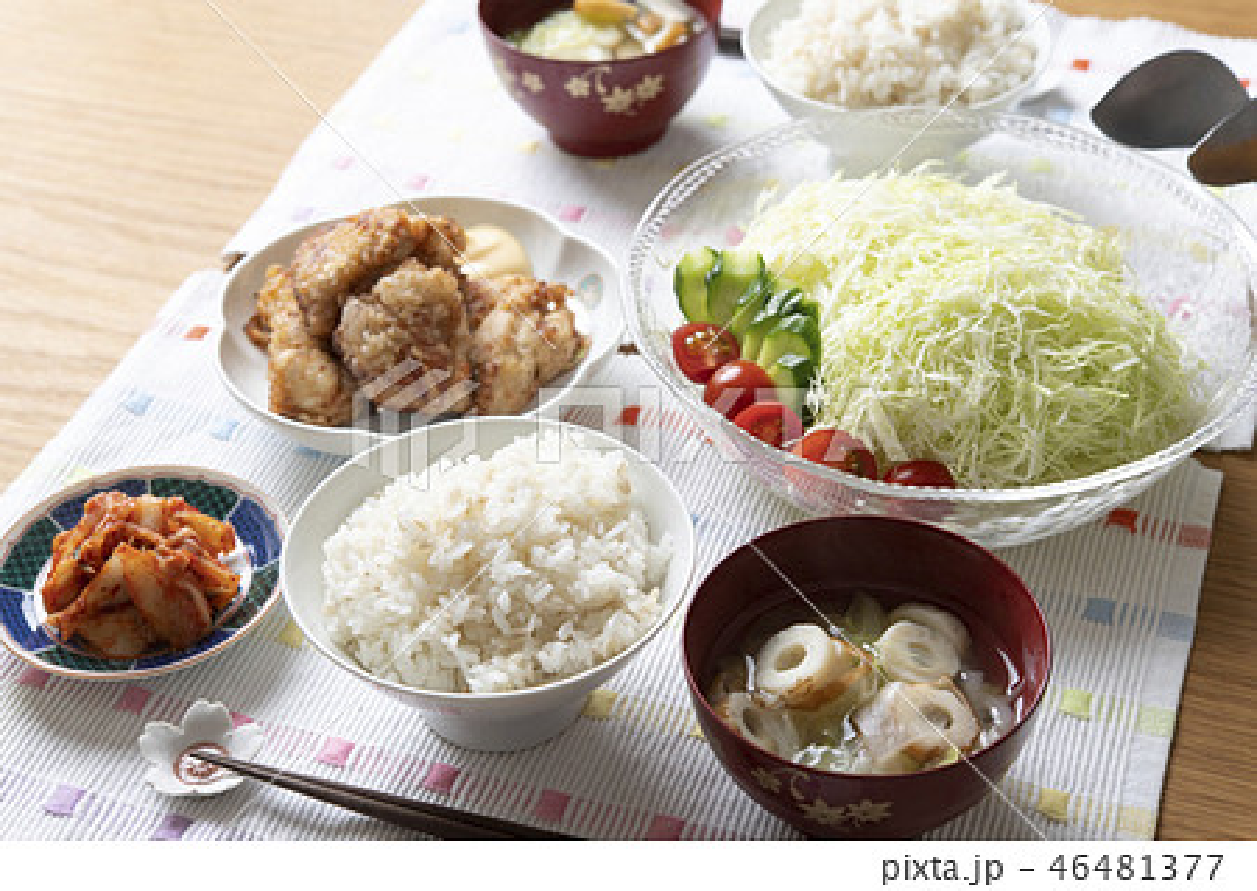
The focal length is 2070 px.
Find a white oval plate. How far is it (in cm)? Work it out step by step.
Position in the image: (467, 213)
Edge pixels: (219, 361), (615, 269)
Span in pixels = √((615 − 219)² + (361 − 269)²) = 407 px
Real span ≈ 14.5 cm
Depth = focal length × real span ÷ span in pixels = 2070 × 14.5 ÷ 407 = 73.7 cm
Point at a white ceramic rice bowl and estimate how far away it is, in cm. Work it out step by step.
Position in the image: (476, 708)
Edge pixels: (289, 540), (671, 615)
Span in pixels = √((671 − 289)² + (615 − 540)²) = 389 px
Real span ≈ 11.2 cm
Depth = focal length × real span ÷ span in pixels = 2070 × 11.2 ÷ 389 = 59.6 cm
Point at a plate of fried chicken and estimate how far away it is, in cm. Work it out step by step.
Position in the image: (414, 319)
Edge pixels: (219, 347), (613, 291)
Span in pixels = √((613 − 219)² + (347 − 291)²) = 398 px
Real span ≈ 13.1 cm
Depth = focal length × real span ÷ span in pixels = 2070 × 13.1 ÷ 398 = 68.1 cm
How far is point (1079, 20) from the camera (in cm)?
89.6
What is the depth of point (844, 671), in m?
0.550
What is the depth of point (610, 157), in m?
0.836
